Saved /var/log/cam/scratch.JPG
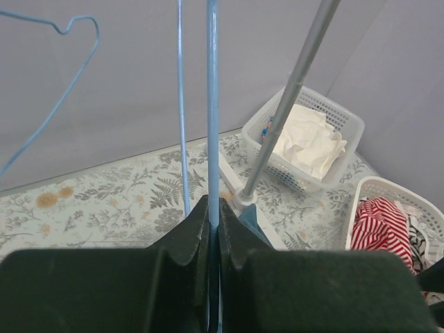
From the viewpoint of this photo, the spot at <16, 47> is 16 in away.
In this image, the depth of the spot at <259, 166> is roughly 22 in.
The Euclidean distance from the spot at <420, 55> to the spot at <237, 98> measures 19 in.
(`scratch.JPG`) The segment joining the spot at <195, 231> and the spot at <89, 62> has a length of 20 in.
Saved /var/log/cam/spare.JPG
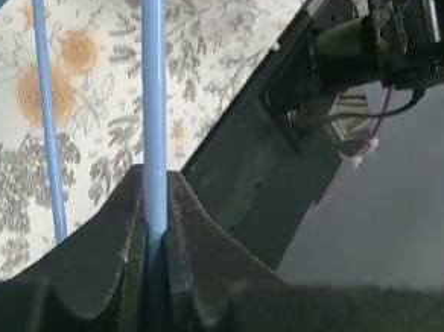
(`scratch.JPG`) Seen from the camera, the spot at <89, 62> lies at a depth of 19 in.
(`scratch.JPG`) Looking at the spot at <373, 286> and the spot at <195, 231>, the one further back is the spot at <195, 231>.
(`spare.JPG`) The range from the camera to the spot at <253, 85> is 20 in.
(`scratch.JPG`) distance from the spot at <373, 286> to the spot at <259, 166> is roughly 21 in
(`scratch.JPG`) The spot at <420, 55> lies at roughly 28 in from the camera.
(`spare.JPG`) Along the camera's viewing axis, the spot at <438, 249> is 28 in out.
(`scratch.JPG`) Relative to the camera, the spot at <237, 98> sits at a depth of 30 in.
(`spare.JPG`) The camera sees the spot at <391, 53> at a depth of 19 in.
